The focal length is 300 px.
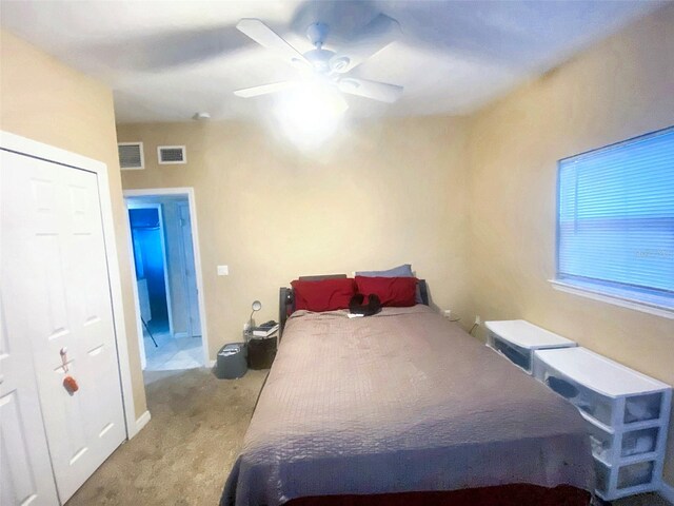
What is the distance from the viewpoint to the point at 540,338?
2.24m

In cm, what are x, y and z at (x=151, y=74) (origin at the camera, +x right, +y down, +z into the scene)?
(-129, -124, 211)

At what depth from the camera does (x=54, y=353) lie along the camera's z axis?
1.68m

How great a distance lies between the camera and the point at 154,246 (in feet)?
16.2

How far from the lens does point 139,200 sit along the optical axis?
3.90m

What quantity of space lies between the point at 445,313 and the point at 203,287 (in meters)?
2.73

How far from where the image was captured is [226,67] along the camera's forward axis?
2.07 metres

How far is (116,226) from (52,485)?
1.56m

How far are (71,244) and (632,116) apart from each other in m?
3.34

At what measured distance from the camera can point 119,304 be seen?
7.25 ft

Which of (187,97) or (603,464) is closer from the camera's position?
(603,464)

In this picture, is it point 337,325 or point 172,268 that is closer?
point 337,325

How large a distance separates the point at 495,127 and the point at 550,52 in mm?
932

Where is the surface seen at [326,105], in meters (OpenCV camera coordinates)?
(-0.07, -1.10, 2.27)

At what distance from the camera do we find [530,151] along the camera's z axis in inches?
98.9

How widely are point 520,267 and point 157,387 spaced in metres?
3.61

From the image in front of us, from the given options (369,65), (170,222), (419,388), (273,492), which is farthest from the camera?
(170,222)

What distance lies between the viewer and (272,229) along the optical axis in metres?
3.30

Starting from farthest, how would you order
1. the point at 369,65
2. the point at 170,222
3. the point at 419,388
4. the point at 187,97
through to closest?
1. the point at 170,222
2. the point at 187,97
3. the point at 369,65
4. the point at 419,388

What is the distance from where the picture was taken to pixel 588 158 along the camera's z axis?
2047mm

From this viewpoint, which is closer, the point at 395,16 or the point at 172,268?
the point at 395,16

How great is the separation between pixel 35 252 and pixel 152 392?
1.86 m

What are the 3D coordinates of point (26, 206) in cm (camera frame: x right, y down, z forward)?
(-159, -24, 155)
